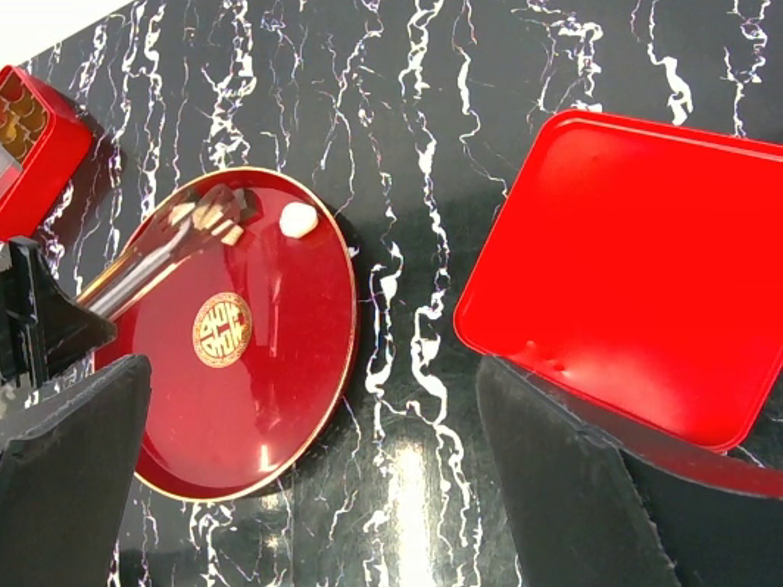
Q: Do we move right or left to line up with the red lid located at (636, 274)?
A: Right.
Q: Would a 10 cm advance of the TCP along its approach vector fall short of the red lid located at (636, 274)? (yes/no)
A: Yes.
